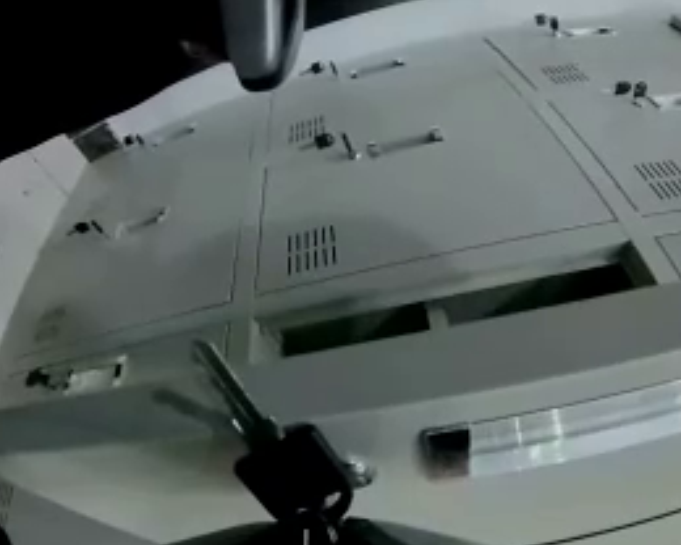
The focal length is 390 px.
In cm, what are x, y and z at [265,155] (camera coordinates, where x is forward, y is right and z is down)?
(64.7, -12.1, -19.4)

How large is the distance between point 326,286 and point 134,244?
35.3 cm

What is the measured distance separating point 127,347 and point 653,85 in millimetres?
896

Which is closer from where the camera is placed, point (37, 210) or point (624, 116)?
point (624, 116)

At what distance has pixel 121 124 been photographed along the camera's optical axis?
2.821ft

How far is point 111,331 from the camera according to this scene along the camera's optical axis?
0.488 m

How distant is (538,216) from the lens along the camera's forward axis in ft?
1.427

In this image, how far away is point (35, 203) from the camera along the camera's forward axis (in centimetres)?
72.0

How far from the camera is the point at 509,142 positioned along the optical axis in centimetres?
52.5

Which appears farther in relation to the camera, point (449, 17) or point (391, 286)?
point (449, 17)

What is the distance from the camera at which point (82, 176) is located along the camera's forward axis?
853 mm

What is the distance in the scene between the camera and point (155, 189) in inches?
27.10

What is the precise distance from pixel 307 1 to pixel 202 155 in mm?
371

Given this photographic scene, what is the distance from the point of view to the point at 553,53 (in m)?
0.662

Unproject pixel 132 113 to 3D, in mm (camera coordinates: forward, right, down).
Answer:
(847, -474, -381)

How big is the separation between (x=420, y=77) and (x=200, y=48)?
554 mm

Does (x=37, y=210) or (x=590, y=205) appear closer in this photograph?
(x=590, y=205)
